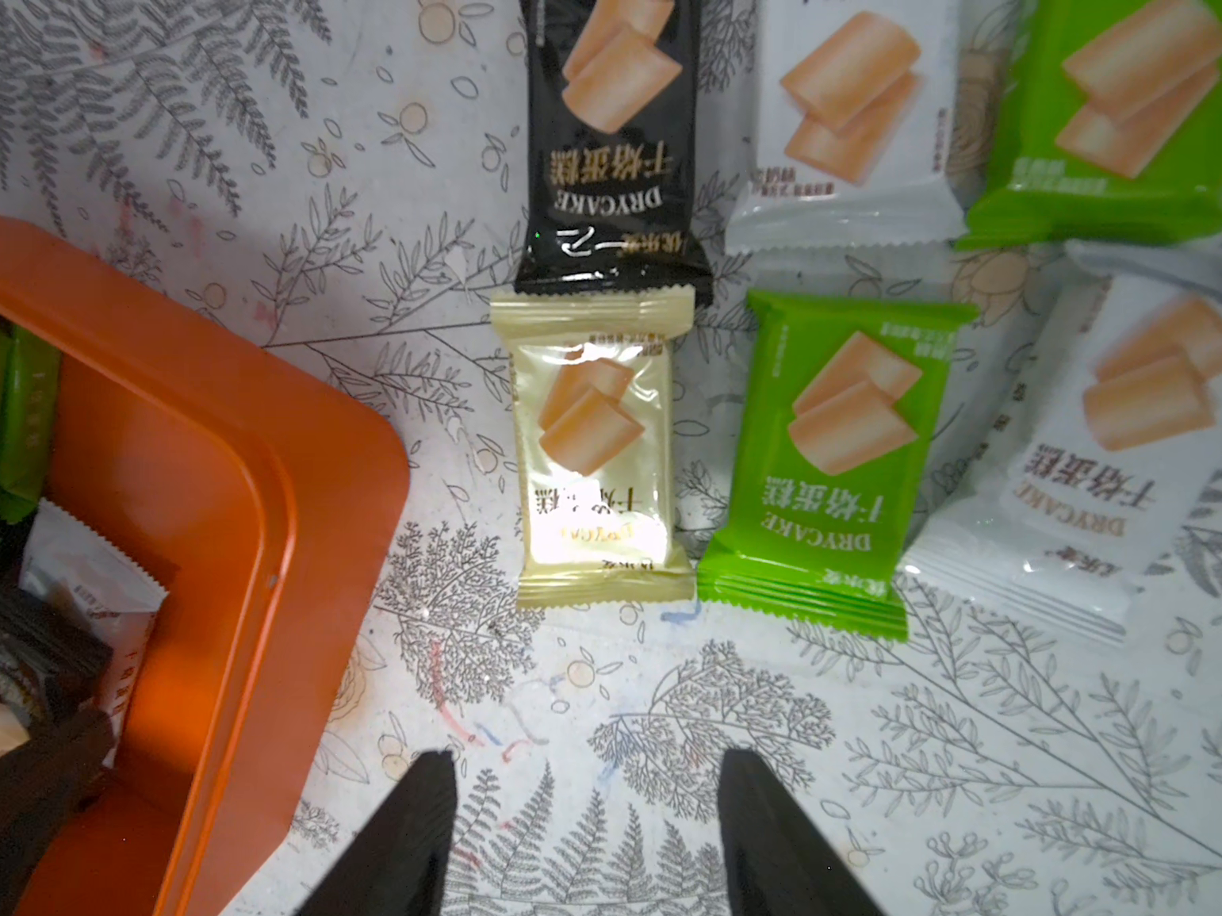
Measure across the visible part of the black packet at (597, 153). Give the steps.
True size ≈ 4.1 cm
Edge pixels: (529, 153), (694, 153)
Size in the image = 694 − 529 = 165 px
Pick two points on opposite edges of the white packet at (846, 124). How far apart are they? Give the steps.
True size ≈ 4.3 cm
Edge pixels: (754, 127), (951, 121)
Size in the image = √((951 − 754)² + (127 − 121)²) = 197 px
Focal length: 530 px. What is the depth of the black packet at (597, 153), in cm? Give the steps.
Distance from the camera = focal length × true size / size in the image = 530 × 4.1 / 165 = 13.2 cm
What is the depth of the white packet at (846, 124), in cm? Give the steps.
Distance from the camera = focal length × true size / size in the image = 530 × 4.3 / 197 = 11.6 cm
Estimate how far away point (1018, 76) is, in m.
0.121
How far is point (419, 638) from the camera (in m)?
0.185
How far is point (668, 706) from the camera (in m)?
0.171
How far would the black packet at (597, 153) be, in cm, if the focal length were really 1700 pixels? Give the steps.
Distance from the camera = focal length × true size / size in the image = 1700 × 4.1 / 165 = 42.2 cm
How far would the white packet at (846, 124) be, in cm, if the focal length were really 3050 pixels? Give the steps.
Distance from the camera = focal length × true size / size in the image = 3050 × 4.3 / 197 = 66.6 cm
